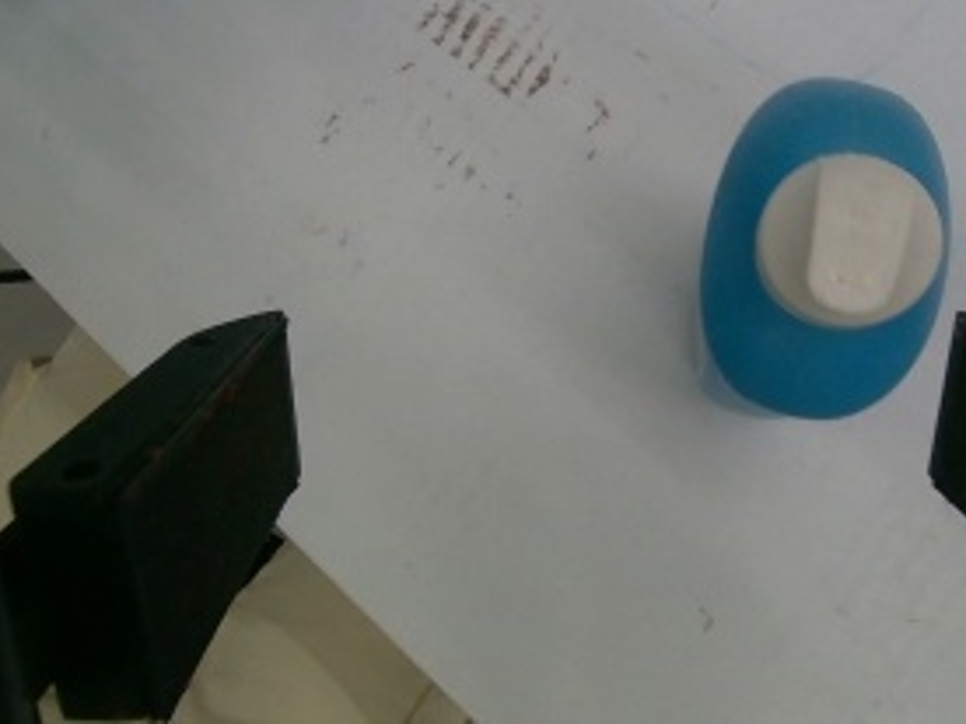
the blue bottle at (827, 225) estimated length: 7.6 cm
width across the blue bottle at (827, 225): 5.0 cm
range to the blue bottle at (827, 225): 13.4 cm
